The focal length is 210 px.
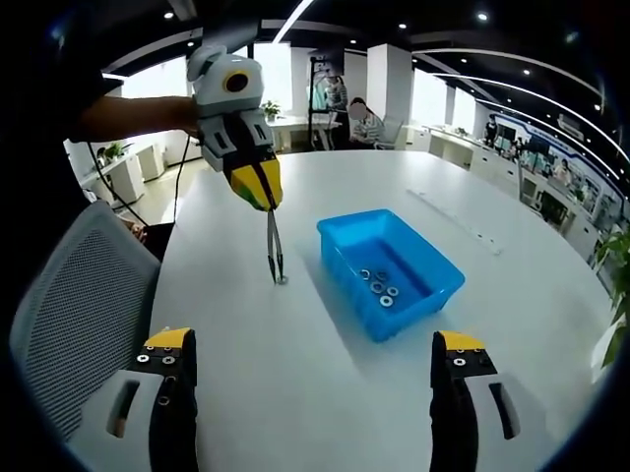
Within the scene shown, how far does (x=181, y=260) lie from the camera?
0.28 m

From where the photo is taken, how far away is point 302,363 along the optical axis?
0.17 metres

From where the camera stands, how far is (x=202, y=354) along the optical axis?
16.9cm

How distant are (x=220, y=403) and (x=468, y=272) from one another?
1.211ft

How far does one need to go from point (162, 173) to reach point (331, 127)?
3506 mm

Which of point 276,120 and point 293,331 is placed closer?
point 293,331

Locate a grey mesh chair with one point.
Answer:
(80,296)

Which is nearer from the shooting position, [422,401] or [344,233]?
[422,401]

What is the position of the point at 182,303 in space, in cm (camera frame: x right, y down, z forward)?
(-17.2, 8.1, 21.9)

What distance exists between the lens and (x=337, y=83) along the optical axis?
1.68 m

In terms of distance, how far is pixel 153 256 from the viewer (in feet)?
0.88

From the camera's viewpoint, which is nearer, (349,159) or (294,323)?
(294,323)

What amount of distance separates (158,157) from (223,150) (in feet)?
14.26

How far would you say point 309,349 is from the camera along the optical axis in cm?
18.6

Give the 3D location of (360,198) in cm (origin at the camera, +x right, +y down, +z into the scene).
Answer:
(10.1, -9.7, 46.1)

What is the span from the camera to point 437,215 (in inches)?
16.04

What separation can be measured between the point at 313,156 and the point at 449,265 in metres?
0.68

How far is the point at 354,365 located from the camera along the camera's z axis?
0.561ft
